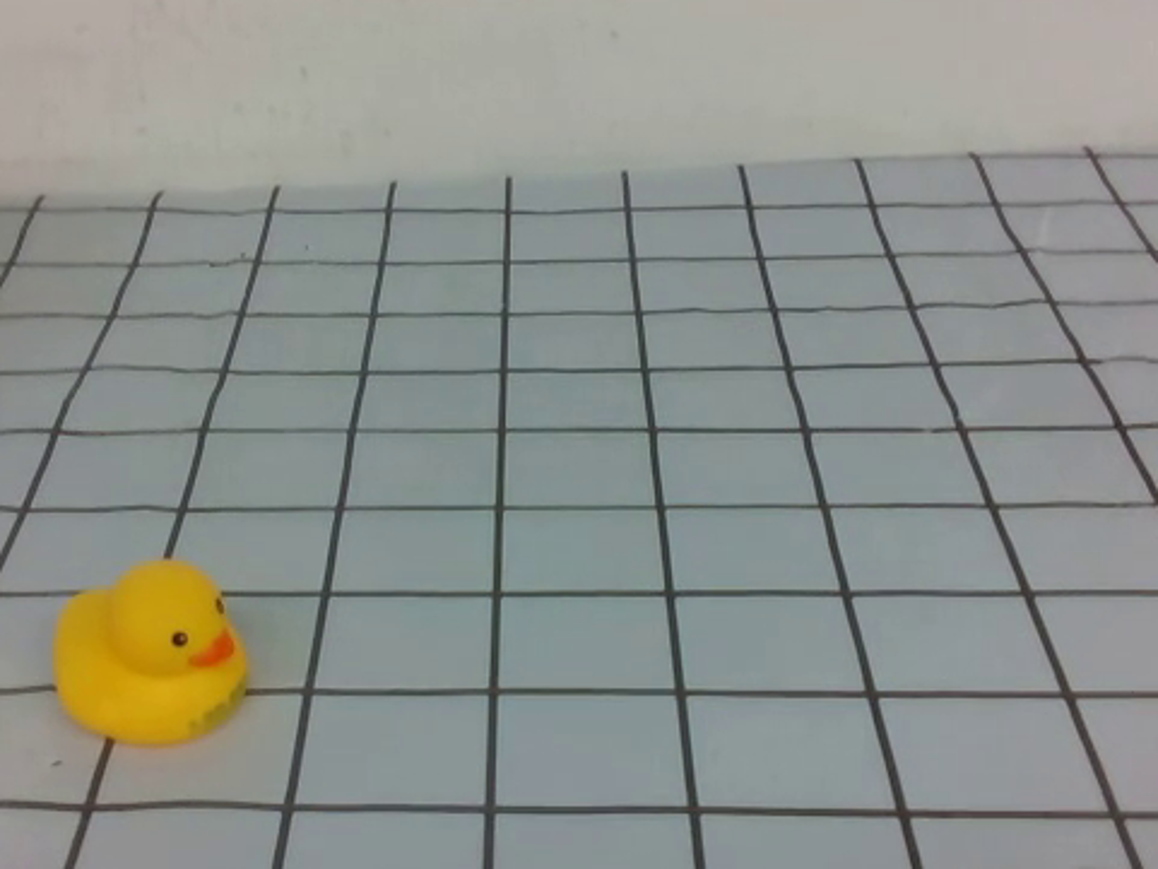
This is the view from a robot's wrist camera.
the toy duck at <148, 646> depth from viewpoint - 299 millimetres
true width of the toy duck at <148, 646> - 39 millimetres
